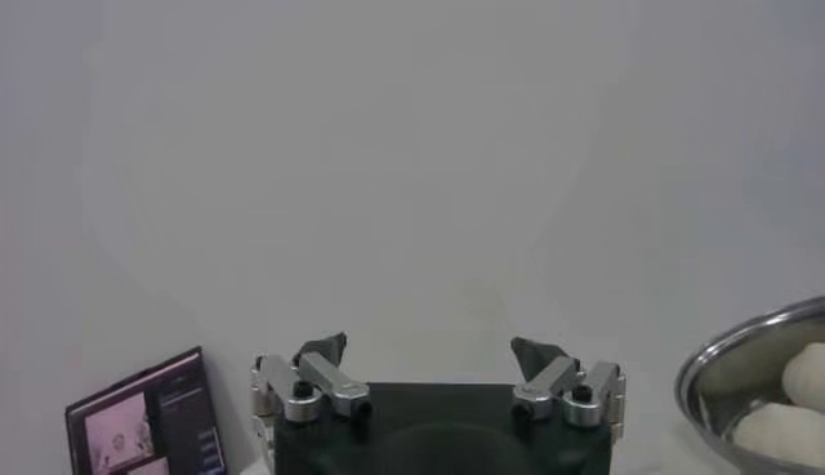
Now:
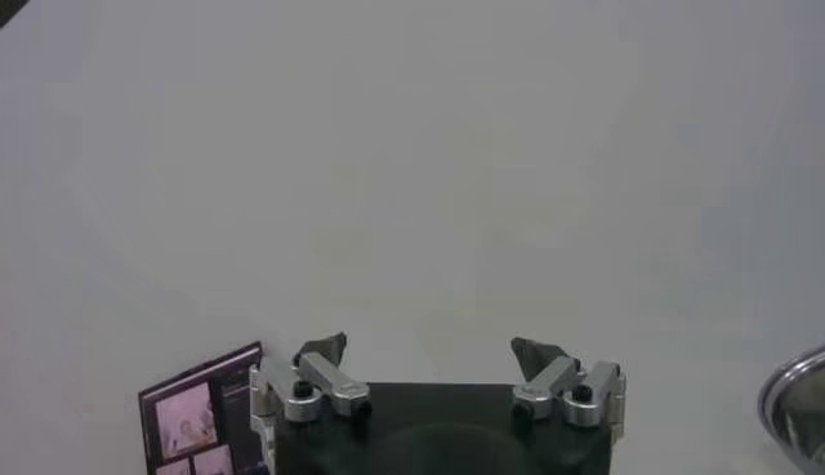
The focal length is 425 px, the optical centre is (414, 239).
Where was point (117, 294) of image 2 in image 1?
[40, 303]
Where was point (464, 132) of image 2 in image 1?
[407, 130]
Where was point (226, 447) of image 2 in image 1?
[164, 460]
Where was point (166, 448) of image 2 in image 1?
[97, 466]
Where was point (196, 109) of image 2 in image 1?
[128, 103]
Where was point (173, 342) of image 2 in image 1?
[105, 352]
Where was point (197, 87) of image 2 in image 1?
[129, 80]
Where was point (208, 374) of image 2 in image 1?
[144, 384]
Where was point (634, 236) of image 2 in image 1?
[571, 233]
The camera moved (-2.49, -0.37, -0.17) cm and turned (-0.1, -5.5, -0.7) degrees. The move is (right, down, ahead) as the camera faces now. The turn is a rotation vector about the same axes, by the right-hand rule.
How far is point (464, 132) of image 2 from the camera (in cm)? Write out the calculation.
Match in image 1: (407, 130)
Lens distortion: small
With the camera's turn undone = (407, 130) rotated by (0.1, 5.5, 0.7) degrees = (449, 129)
Disparity in x = 449 − 464 = -15 px
Pixels from centre = 449 − 414 = 35 px
Depth = (focal length × move right − pixels from centre × move ahead) ÷ disparity = (425 × (-2.49) − 35 × (-0.17)) ÷ (-15) = (-1058.25 − (-5.95)) ÷ (-15) = -1052.3 ÷ (-15) = 70.2 cm
